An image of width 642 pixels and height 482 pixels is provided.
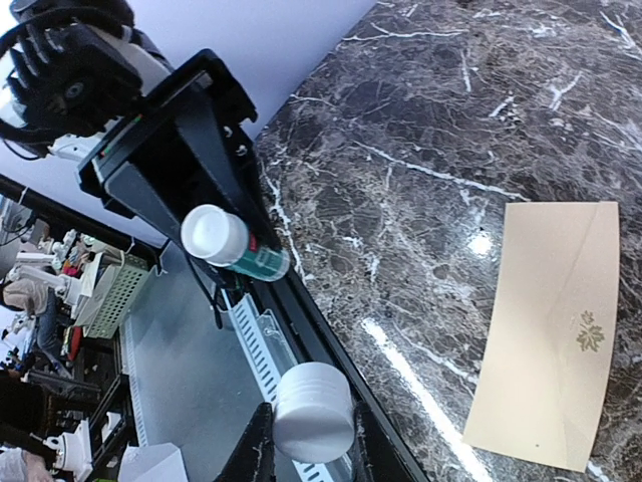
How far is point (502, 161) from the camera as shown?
1.011 feet

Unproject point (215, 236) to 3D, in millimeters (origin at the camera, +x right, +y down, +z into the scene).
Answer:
(-37, -2, 128)

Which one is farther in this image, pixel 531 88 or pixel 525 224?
pixel 531 88

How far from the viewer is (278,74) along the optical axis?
653mm

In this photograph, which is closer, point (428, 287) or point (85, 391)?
point (428, 287)

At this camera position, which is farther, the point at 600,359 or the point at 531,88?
the point at 531,88

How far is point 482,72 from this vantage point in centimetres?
36.2

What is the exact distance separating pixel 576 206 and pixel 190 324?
580 mm

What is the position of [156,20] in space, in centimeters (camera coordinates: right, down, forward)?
(-28.2, -40.3, 49.6)

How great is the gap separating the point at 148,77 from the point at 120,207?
0.243 ft

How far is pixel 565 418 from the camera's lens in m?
0.187

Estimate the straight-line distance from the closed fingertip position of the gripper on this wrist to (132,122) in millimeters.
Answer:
156

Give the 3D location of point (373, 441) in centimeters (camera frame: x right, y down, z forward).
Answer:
(1.4, 4.6, 7.0)

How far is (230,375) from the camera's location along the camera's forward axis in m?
0.449

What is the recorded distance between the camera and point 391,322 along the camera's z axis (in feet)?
1.078

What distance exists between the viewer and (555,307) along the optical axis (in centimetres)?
22.6

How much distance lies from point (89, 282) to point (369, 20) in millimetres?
868

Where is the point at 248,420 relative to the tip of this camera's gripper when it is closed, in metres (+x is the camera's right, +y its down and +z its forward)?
(-0.081, 0.176, 0.302)

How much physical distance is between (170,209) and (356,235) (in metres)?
0.281

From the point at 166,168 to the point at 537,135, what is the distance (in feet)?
1.110

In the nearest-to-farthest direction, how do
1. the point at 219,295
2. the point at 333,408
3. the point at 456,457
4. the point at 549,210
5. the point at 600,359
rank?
the point at 333,408 < the point at 600,359 < the point at 456,457 < the point at 549,210 < the point at 219,295

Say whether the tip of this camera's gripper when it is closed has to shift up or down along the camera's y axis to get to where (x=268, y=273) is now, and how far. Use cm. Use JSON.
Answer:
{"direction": "up", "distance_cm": 3.7}

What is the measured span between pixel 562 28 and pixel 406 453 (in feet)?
1.689

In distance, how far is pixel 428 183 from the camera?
1.182 feet

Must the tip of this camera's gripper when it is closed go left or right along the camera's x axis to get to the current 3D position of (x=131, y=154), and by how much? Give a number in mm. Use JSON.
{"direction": "left", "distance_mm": 87}

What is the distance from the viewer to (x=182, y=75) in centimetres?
15.3

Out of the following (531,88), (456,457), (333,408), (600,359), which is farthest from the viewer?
(531,88)
